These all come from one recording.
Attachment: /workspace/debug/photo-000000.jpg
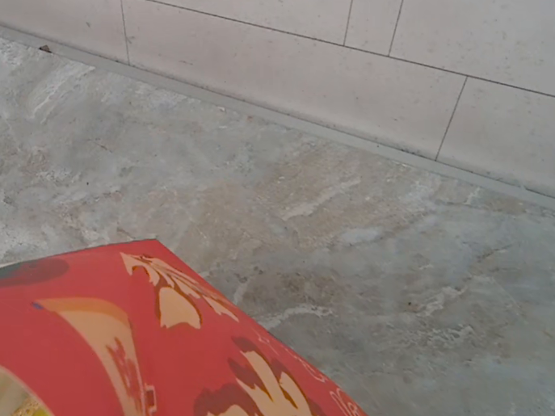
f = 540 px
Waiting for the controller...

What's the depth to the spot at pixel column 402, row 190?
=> 50.4 cm
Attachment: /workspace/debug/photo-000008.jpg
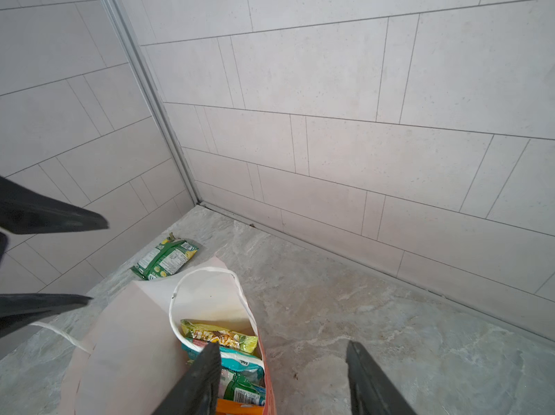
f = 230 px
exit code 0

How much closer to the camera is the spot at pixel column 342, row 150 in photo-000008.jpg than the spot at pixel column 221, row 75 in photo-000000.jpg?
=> 10.9 cm
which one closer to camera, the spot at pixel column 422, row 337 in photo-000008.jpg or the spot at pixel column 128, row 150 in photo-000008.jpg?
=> the spot at pixel column 422, row 337 in photo-000008.jpg
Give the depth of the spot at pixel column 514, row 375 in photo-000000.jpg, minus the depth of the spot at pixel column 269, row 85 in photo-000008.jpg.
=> -6.7 cm
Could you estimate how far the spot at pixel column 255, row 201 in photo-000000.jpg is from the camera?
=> 48.5 cm
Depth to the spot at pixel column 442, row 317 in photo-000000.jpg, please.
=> 44.0 cm
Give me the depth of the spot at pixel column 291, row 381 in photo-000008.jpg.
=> 41.0 cm
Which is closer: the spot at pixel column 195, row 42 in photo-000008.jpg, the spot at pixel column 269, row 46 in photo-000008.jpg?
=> the spot at pixel column 269, row 46 in photo-000008.jpg
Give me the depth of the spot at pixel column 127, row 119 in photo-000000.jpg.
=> 53.2 cm
